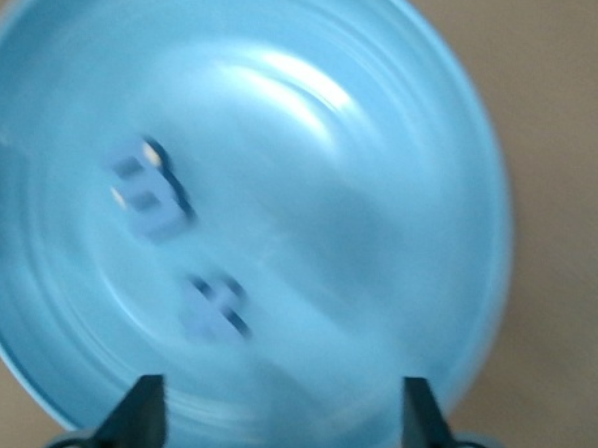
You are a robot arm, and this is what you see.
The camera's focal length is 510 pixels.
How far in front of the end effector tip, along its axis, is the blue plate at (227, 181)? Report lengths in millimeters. 28 mm
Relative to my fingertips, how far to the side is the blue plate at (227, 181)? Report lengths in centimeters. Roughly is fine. left 2 cm
